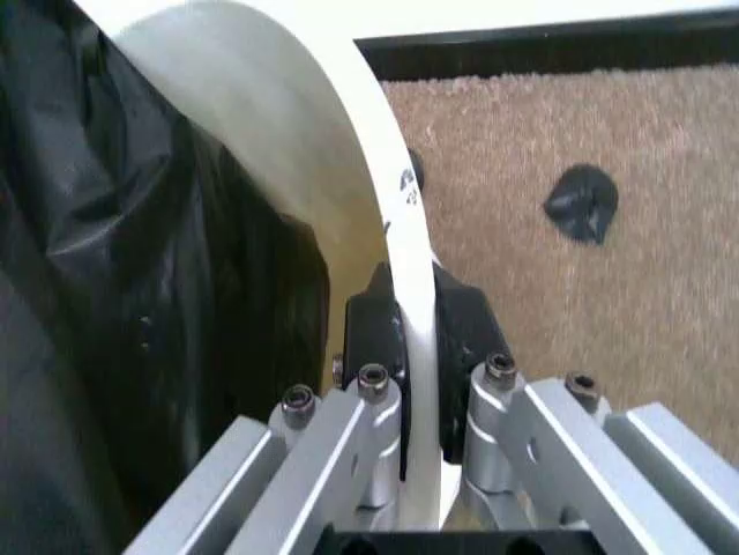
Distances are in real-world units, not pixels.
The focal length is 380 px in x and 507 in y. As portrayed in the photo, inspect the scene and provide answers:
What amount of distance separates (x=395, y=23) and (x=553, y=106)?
0.19 meters

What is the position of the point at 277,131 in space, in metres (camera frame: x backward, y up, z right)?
(-0.179, 0.054, -0.042)

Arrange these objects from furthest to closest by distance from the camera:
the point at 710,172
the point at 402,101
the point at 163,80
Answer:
the point at 402,101, the point at 710,172, the point at 163,80

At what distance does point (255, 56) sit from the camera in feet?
0.51

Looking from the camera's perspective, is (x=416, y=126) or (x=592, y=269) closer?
(x=592, y=269)

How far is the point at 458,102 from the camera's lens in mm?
451

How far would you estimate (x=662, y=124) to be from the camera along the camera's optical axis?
1.238 feet

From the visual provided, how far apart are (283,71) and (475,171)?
0.32 m

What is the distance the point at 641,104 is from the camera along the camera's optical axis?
38.7 cm

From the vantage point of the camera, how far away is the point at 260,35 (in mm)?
145

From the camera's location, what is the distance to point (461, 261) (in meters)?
0.42

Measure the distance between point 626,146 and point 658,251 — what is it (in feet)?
0.29

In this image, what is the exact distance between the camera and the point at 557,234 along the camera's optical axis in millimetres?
391

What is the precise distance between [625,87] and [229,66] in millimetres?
416

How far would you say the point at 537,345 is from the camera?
0.38 meters

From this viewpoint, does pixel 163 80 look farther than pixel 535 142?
No

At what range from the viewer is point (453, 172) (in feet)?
1.44

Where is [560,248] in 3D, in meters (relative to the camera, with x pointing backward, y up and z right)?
(-0.387, 0.026, 0.202)

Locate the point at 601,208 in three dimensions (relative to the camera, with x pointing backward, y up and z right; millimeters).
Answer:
(-379, 55, 239)

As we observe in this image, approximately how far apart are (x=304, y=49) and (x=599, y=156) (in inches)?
14.78

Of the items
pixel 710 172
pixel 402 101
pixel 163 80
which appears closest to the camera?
pixel 163 80

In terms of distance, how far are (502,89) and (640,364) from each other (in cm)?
26.0
